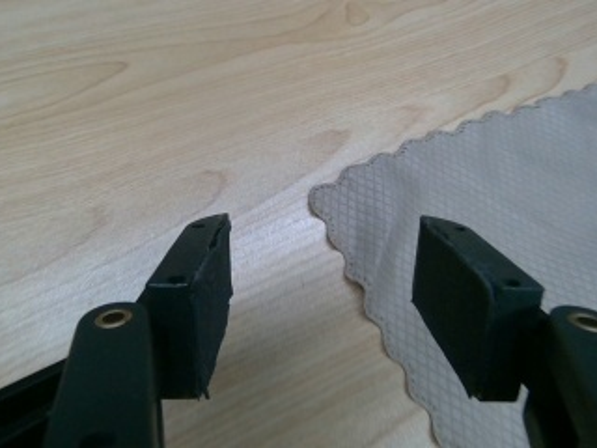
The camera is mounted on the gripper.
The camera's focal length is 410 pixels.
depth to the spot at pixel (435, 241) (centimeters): 9
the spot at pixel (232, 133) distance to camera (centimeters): 15
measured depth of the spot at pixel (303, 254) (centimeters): 13
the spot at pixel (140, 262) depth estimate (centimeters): 13
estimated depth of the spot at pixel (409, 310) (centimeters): 13
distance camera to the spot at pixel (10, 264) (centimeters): 12
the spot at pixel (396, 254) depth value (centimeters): 14
